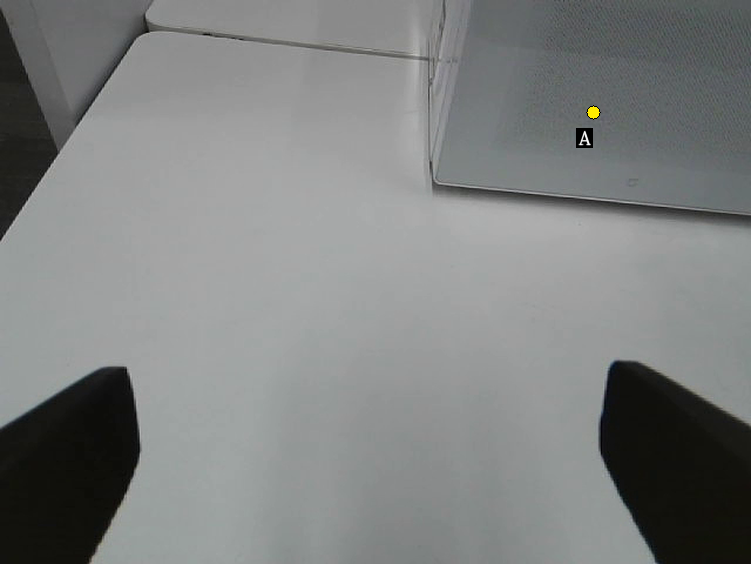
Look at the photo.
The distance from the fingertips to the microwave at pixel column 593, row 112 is 0.40 m.
